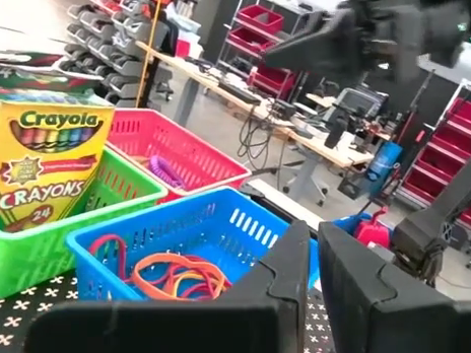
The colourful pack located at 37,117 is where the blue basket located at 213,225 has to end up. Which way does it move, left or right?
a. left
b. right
a
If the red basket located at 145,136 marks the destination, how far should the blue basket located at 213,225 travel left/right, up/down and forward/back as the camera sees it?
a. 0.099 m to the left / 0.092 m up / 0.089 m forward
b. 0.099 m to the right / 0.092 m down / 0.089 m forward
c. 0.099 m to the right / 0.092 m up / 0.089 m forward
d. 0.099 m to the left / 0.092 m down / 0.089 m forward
a
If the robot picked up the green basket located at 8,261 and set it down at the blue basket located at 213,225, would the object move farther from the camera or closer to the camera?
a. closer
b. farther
b
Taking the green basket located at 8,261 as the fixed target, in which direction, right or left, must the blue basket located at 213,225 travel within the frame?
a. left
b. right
a
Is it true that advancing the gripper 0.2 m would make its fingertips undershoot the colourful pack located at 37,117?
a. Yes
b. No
b
